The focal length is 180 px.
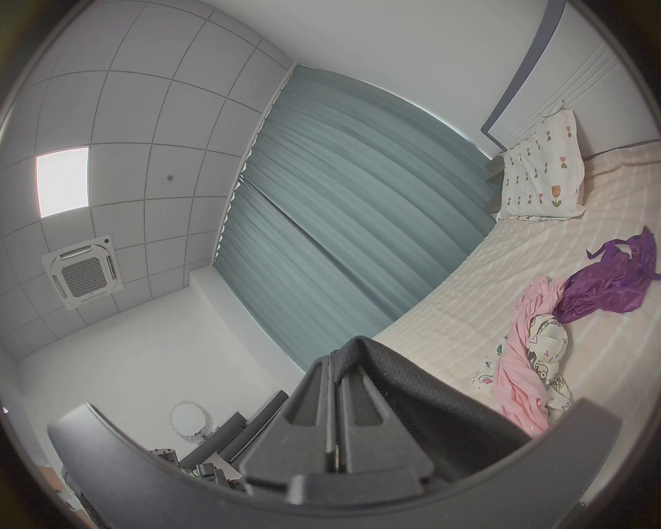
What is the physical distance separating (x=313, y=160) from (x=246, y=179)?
106.1 cm

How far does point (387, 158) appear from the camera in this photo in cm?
135.4

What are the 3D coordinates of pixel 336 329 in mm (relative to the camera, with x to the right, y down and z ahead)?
(75, 769, 2043)

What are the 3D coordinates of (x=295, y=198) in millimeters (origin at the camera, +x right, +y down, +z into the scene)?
(-367, -714, 1841)

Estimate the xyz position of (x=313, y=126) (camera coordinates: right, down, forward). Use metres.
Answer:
(-0.164, -1.410, 1.540)

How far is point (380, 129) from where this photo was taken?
4.278 feet

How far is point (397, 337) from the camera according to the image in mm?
1066

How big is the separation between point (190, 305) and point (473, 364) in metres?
3.536

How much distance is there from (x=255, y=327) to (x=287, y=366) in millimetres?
786

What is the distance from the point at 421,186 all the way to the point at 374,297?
110.2cm

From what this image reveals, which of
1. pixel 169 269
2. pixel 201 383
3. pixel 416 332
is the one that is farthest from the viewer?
pixel 169 269

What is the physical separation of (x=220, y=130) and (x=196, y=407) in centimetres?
337.8

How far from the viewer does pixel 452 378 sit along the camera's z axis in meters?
0.429

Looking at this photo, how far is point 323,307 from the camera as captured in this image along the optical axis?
2037 mm

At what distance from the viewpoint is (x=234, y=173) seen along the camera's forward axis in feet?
6.778

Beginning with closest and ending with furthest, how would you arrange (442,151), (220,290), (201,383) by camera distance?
(442,151)
(201,383)
(220,290)

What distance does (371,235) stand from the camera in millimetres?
1590

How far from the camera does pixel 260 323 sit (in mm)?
2683

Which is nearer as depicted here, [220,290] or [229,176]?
[229,176]

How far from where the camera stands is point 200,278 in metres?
2.620

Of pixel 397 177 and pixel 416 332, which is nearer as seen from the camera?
pixel 416 332

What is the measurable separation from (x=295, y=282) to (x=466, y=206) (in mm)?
1916

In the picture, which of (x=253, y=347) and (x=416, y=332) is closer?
(x=416, y=332)
